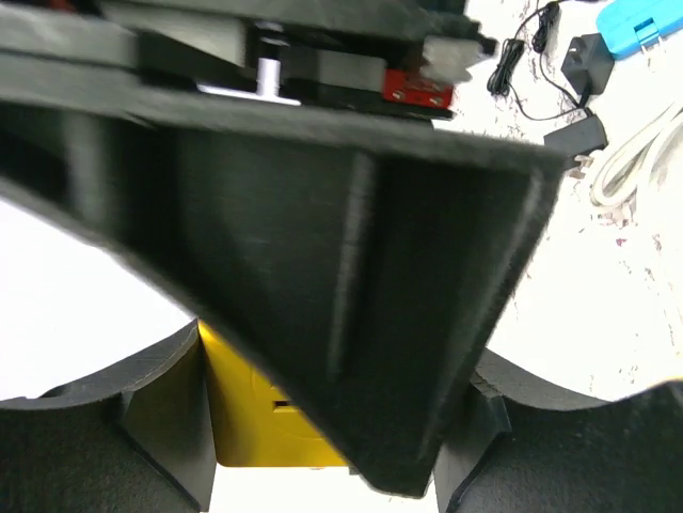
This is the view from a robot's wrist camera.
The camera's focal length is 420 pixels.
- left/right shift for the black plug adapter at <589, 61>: Right by 22.9 centimetres
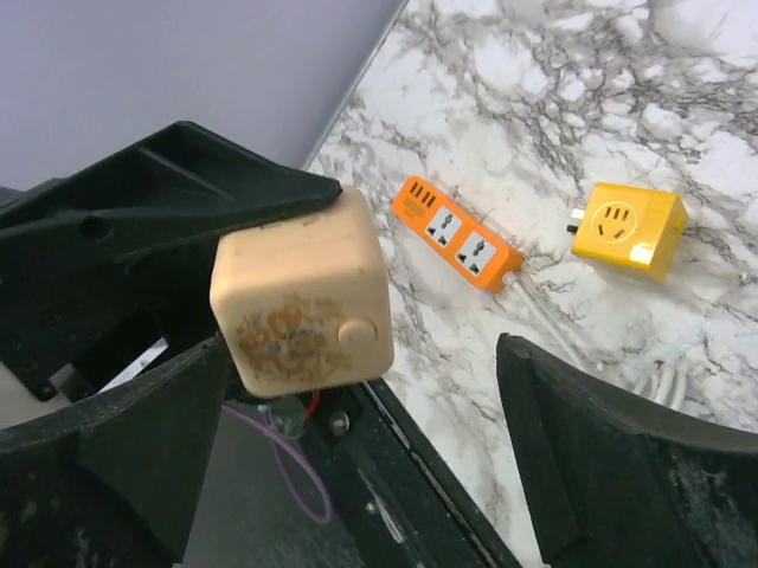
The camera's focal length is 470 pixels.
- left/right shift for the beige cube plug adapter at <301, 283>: Left by 1.9 centimetres
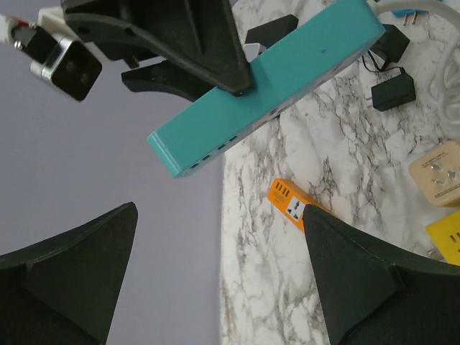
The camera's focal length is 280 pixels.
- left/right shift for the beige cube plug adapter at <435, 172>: Right by 22.6 centimetres
